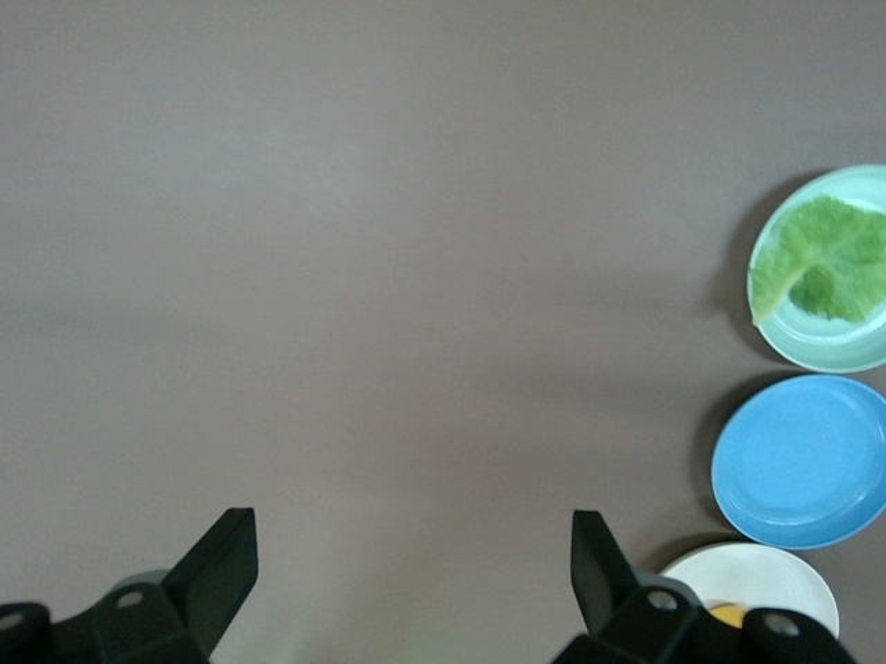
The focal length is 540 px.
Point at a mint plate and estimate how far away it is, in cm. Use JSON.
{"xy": [818, 345], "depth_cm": 54.5}
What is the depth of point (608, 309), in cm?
55.5
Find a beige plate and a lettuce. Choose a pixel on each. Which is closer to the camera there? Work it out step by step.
Beige plate: pixel (757, 570), depth ≈ 60.3 cm
Lettuce: pixel (827, 264), depth ≈ 52.0 cm
Comparison: 52.0 < 60.3
Closer to the camera: lettuce
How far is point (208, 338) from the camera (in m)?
0.57
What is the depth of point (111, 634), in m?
0.10
